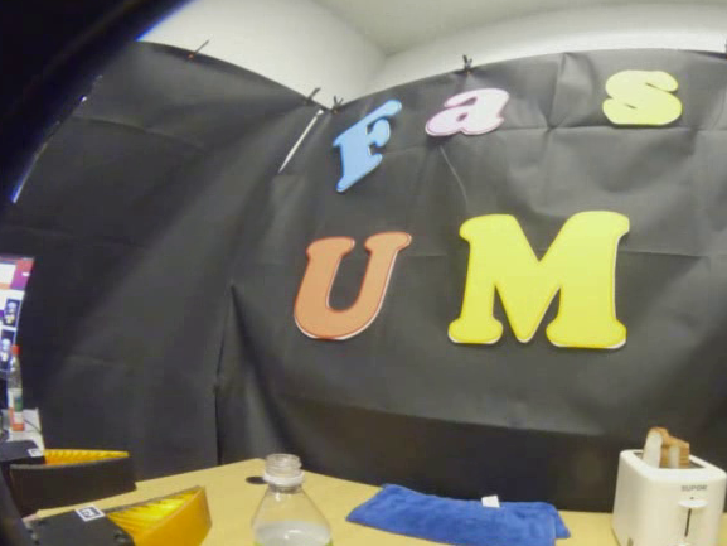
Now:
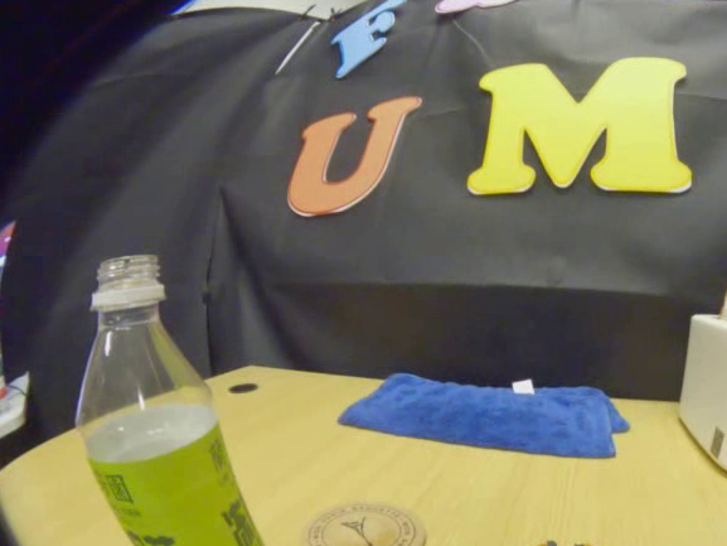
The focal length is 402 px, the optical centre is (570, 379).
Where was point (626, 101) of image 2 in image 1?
[578, 261]
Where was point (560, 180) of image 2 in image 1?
[521, 336]
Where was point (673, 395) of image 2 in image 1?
[608, 508]
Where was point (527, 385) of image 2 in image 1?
[493, 499]
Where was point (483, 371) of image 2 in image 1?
[459, 484]
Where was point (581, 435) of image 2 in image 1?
[531, 540]
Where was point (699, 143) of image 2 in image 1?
[636, 298]
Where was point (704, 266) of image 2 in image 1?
[634, 410]
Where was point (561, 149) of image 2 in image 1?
[523, 306]
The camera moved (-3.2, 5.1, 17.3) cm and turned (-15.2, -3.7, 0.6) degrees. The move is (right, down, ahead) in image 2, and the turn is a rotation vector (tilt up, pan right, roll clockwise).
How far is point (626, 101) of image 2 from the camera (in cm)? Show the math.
Match in image 1: (578, 261)
Lens distortion: too large to triangulate
Estimated depth ≈ 49.6 cm
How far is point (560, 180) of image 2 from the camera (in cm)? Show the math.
Match in image 1: (521, 336)
Lens distortion: too large to triangulate
Estimated depth ≈ 55.2 cm
